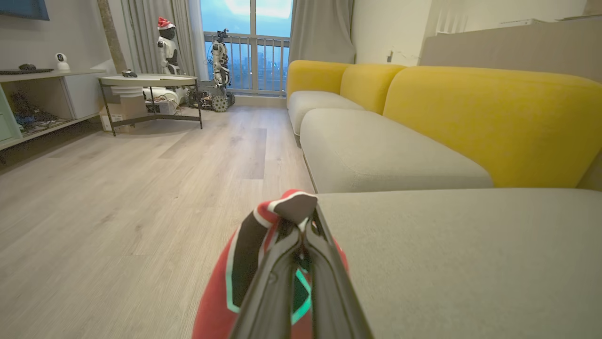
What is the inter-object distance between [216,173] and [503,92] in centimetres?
142.1

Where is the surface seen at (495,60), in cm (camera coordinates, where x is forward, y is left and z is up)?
(108.1, -91.5, 51.9)

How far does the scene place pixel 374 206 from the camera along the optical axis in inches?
20.62

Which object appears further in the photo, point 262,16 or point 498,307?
point 262,16

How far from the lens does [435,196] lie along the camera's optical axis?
58.4cm

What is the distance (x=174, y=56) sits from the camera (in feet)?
9.844

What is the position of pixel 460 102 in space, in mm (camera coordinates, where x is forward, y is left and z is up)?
(1004, -683, 289)

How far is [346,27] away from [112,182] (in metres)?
3.379

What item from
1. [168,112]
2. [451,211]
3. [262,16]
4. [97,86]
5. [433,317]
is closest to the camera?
[433,317]

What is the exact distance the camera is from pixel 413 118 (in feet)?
4.481

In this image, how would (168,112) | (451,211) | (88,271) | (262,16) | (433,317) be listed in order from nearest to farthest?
(433,317) → (451,211) → (88,271) → (168,112) → (262,16)

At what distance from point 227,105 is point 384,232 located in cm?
331.0

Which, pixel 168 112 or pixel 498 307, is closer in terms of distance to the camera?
pixel 498 307

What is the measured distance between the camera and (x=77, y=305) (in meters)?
0.644

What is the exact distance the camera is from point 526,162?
73.6 centimetres

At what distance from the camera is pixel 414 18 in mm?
1905

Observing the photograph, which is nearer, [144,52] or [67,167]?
[67,167]

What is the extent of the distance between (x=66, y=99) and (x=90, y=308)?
72.00 inches

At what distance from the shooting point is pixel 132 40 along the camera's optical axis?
2.988 m

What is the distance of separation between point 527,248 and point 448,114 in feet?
2.678

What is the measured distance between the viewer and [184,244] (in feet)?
2.943

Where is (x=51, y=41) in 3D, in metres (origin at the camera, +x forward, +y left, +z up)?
(1.898, 2.124, 1.105)

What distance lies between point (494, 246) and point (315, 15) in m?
3.660
